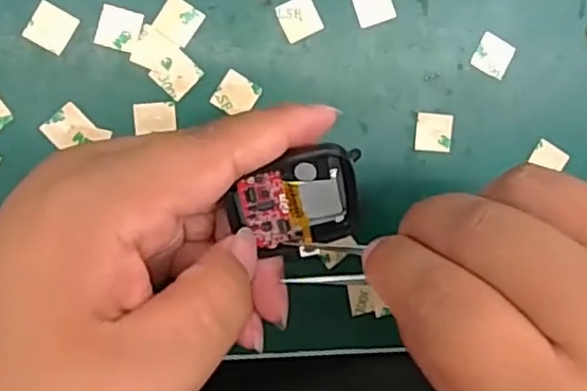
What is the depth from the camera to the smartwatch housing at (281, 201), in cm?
21.6
